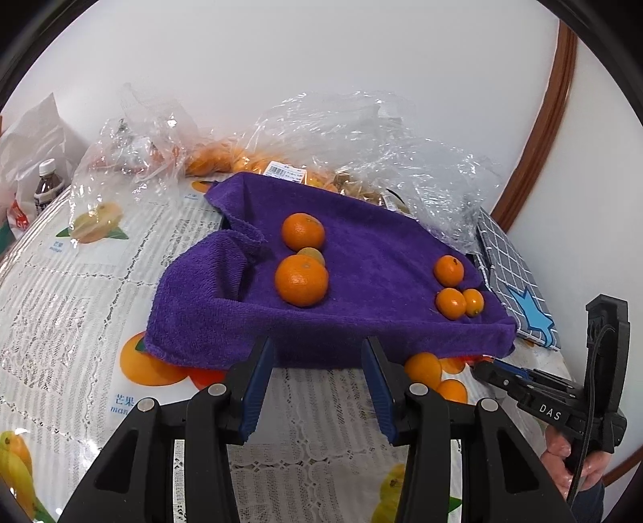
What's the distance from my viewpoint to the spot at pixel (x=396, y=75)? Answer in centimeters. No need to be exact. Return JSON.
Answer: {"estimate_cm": 34}
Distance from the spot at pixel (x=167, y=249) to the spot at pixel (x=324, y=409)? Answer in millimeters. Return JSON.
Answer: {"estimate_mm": 177}
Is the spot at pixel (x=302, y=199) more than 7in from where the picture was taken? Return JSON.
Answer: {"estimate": true}
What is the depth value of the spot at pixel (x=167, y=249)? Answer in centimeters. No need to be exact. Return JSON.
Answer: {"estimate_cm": 19}
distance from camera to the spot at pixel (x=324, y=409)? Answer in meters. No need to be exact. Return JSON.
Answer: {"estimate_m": 0.14}
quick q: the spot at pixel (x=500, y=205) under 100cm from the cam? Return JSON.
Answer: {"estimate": true}
